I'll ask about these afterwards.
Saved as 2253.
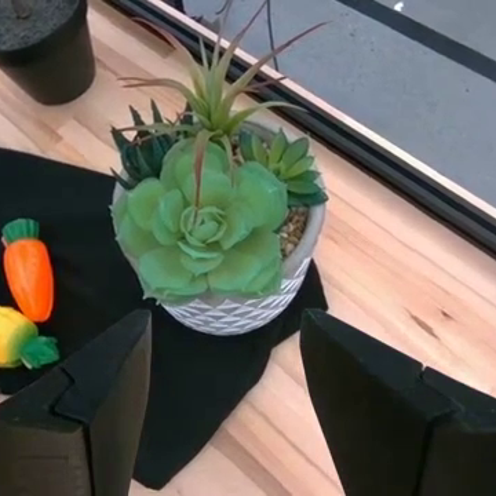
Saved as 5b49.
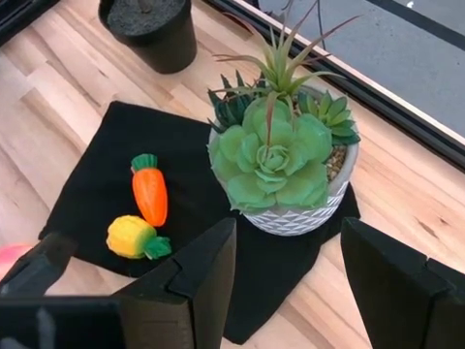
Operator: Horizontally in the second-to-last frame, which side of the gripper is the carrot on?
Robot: left
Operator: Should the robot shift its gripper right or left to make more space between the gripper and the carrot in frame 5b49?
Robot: right
